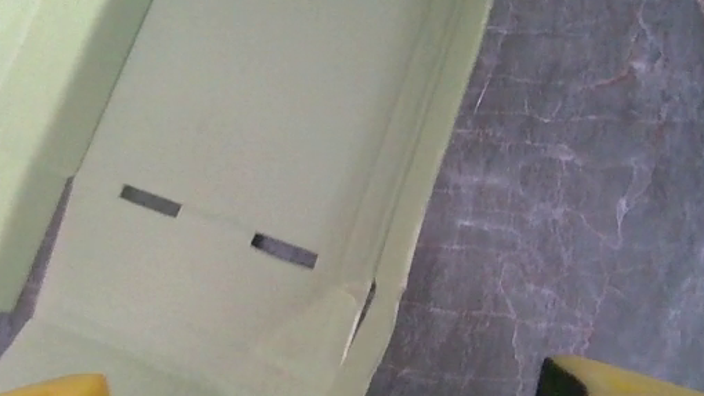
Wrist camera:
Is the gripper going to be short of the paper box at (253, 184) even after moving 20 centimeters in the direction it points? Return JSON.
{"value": false}
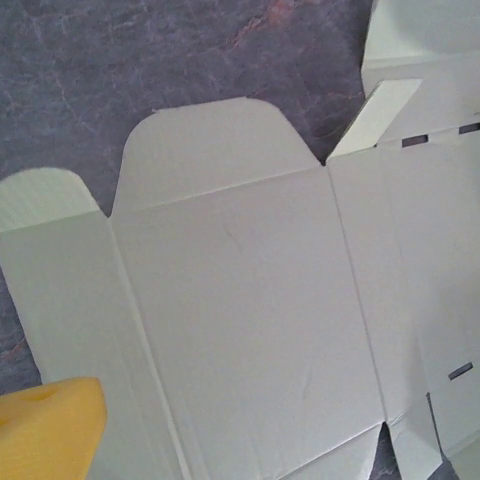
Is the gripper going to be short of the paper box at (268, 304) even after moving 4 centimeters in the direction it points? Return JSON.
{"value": true}
